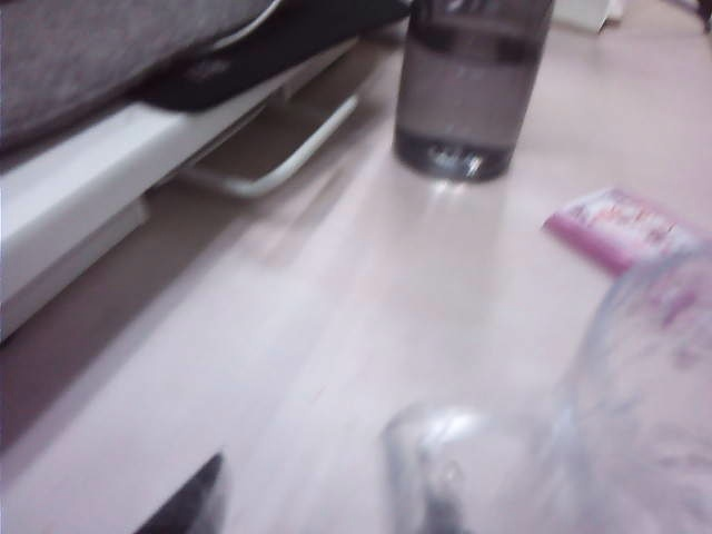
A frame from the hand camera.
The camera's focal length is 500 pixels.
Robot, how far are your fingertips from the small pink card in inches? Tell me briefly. Right now, the small pink card is 8.3 inches from the gripper tips.
